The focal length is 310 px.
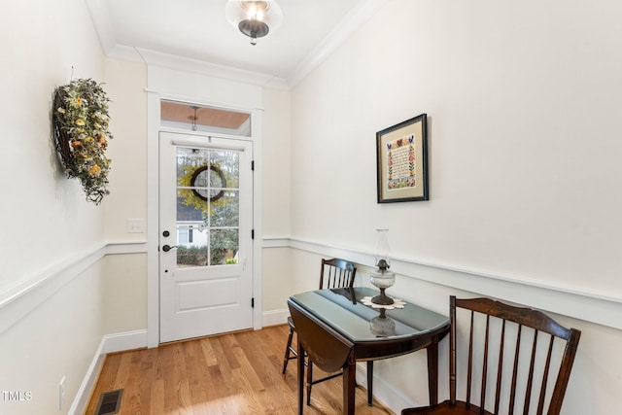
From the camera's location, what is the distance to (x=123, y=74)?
9.37ft

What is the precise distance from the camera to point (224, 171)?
325 centimetres

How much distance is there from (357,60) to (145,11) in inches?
63.2

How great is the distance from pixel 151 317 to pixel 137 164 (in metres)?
1.42

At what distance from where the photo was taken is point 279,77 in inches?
135

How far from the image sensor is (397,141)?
1.95 meters

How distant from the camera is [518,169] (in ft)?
4.33

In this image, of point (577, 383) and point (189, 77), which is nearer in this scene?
point (577, 383)

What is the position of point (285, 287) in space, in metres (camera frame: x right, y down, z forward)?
(-0.29, 0.89, 3.51)

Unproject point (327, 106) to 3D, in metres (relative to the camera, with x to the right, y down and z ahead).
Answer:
(0.14, -0.90, 2.80)

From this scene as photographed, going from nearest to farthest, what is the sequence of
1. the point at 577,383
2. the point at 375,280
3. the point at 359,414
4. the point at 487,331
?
the point at 577,383
the point at 487,331
the point at 375,280
the point at 359,414

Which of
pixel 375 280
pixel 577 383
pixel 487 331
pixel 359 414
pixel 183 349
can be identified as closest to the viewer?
pixel 577 383

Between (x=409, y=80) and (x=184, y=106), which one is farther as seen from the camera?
(x=184, y=106)

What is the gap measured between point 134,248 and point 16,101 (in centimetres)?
202

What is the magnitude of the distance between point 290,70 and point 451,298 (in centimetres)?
274

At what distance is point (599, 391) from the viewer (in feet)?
3.52

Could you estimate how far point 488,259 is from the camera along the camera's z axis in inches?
56.4

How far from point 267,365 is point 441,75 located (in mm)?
2430

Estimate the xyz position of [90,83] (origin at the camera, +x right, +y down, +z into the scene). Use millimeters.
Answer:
(-1195, -675, 1704)

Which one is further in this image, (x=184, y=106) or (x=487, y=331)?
(x=184, y=106)

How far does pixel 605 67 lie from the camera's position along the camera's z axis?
1.06 metres

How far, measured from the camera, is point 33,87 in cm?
122

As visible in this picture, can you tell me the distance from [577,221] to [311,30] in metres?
2.26
